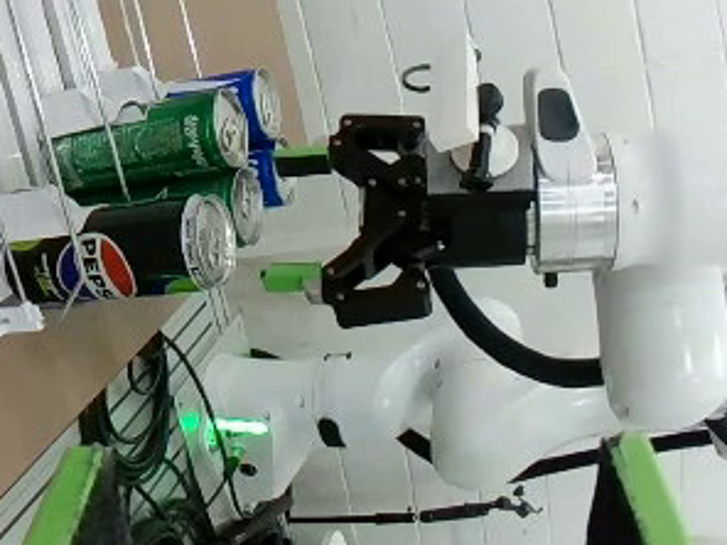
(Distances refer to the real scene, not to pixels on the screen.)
Distance (the spot at (133, 236), the spot at (617, 266)) ... 0.297 m
the spot at (617, 266) range from camera ... 0.551 m
depth difference (the spot at (566, 28) farther than the spot at (104, 241)) ... 1.431 m
the spot at (133, 236) depth value ... 0.482 m
